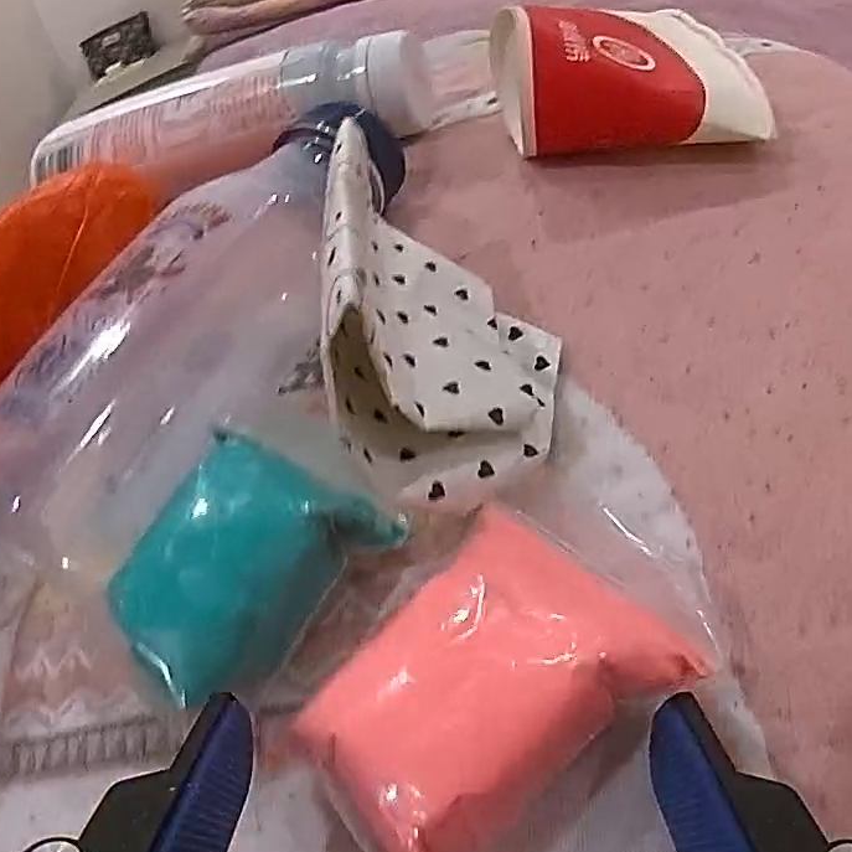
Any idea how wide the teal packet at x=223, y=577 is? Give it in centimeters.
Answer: 4.9
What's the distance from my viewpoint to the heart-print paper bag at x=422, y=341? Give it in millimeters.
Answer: 150
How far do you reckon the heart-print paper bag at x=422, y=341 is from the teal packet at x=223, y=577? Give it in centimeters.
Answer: 6.0
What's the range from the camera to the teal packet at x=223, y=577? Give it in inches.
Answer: 5.3
